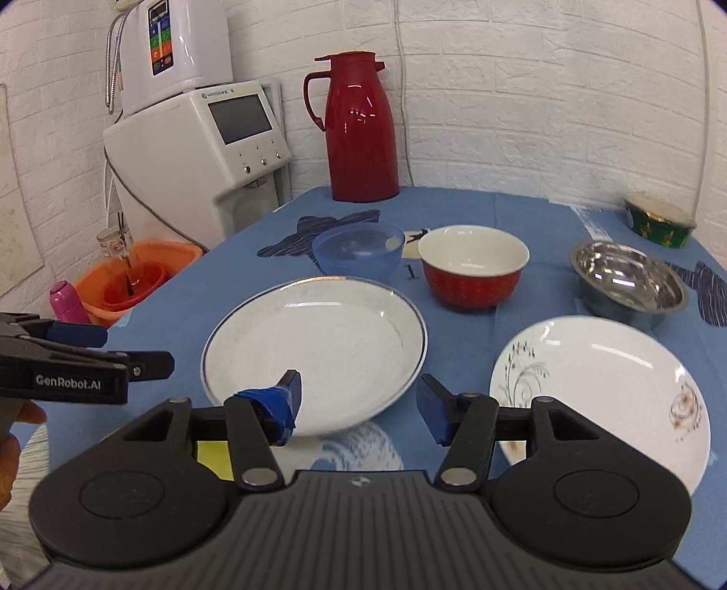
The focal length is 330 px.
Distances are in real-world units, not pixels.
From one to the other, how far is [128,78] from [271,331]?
75.2cm

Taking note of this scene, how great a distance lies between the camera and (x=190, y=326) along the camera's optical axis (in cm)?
33.0

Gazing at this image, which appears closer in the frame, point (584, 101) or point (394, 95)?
point (584, 101)

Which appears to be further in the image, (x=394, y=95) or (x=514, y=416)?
(x=394, y=95)

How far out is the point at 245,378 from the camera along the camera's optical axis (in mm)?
253

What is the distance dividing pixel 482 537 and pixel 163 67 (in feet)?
2.655

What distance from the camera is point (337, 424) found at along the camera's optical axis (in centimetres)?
20.3

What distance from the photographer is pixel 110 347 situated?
30.5 centimetres

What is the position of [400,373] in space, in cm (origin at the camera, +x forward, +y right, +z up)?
(23.2, 2.7, -5.5)

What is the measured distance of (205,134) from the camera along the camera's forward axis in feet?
1.733

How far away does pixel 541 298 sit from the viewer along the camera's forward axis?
1.044 feet

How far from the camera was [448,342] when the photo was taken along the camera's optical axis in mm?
280

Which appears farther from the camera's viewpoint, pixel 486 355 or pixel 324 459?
pixel 486 355

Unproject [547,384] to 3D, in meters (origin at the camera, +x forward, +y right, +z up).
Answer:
(0.219, 0.138, -0.066)

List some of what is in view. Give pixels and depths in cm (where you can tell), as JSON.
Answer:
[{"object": "red thermos", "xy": [359, 127], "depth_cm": 56.3}, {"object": "white dispenser", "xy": [196, 136], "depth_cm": 53.5}, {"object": "yellow plate", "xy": [211, 456]}, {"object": "steel bowl", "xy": [629, 282], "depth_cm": 28.9}, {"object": "floral white plate", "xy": [605, 377], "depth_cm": 21.1}, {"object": "blue bowl", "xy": [359, 250]}]

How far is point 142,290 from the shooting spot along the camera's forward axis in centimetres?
64.4

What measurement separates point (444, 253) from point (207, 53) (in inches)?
24.84

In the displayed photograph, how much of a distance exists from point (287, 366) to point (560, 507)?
0.244m
